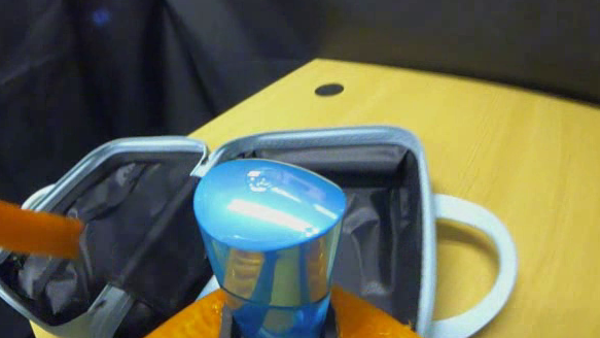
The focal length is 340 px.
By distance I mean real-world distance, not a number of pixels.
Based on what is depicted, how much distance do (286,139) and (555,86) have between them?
1.470 ft

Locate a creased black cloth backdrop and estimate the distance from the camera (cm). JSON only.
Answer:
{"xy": [257, 1], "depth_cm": 64.2}

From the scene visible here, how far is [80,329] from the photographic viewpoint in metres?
0.18

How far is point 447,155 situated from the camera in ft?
1.26

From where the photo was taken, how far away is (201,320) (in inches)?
4.13

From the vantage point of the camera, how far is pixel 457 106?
0.46 m

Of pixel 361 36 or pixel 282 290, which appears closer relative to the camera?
pixel 282 290

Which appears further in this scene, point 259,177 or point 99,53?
point 99,53

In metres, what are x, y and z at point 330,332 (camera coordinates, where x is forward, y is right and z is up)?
(0.102, 0.012, -0.065)

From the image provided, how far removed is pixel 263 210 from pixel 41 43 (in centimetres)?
80.7

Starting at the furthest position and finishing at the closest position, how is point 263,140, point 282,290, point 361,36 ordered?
point 361,36
point 263,140
point 282,290

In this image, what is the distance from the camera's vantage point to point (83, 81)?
649 mm

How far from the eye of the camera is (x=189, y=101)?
0.90 meters

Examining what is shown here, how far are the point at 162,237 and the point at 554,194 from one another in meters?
0.40

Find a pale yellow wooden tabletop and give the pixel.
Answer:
(575, 176)

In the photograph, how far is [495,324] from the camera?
208 millimetres

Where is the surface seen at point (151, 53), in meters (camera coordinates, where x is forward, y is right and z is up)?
(0.756, -0.389, 0.342)

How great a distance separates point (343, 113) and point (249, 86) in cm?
43.3

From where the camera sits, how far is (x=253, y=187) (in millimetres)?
84
